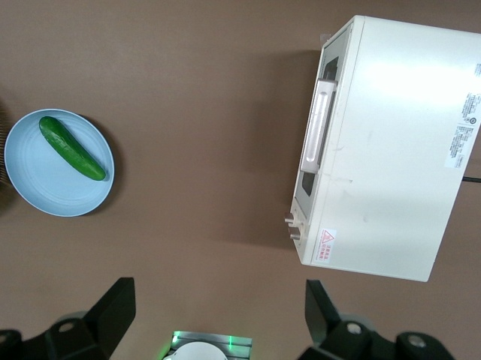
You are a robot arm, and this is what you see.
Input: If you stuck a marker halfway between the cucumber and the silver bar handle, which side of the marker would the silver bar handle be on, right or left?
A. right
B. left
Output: A. right
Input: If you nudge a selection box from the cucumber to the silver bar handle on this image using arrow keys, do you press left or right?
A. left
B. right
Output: B. right
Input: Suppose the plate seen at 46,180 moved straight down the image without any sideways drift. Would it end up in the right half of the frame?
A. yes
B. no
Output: B. no
